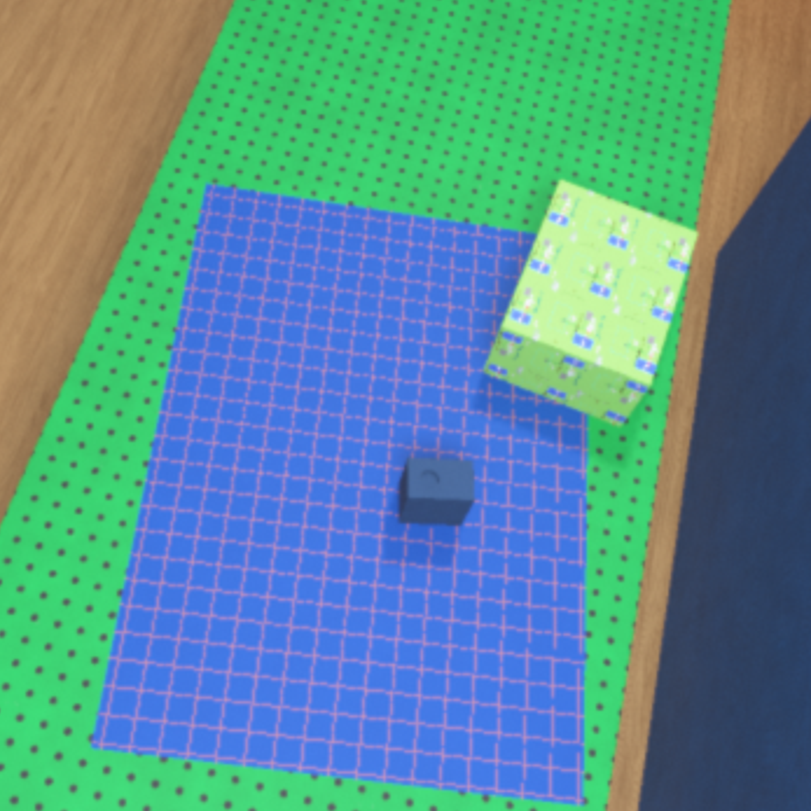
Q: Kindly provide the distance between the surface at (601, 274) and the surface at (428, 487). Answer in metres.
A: 0.287 m.
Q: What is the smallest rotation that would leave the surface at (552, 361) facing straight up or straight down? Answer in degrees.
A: 89 degrees.
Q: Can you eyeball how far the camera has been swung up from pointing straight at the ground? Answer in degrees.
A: 28 degrees.
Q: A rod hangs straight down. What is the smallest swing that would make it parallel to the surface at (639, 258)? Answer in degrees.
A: 90 degrees.
